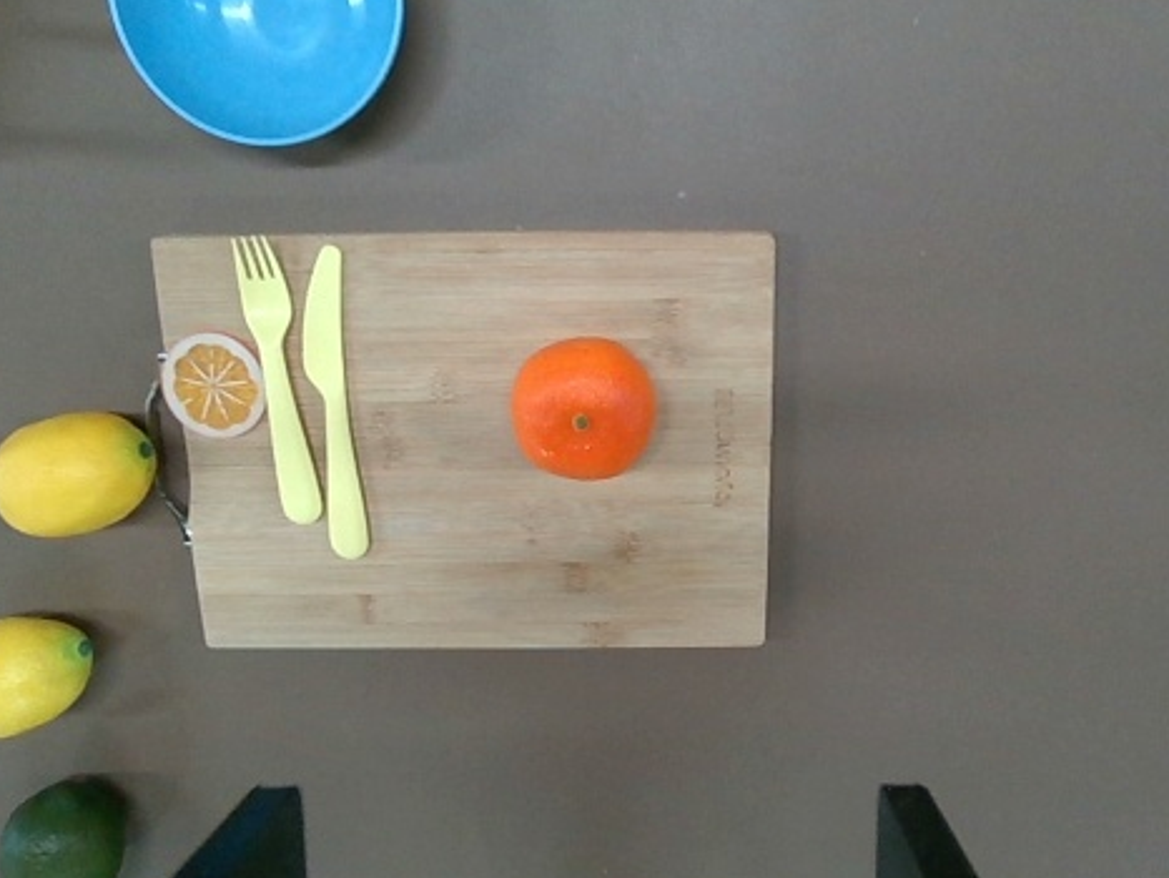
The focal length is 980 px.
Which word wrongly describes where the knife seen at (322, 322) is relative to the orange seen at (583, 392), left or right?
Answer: Right.
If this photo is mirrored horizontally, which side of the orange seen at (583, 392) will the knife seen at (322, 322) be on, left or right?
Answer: Right.
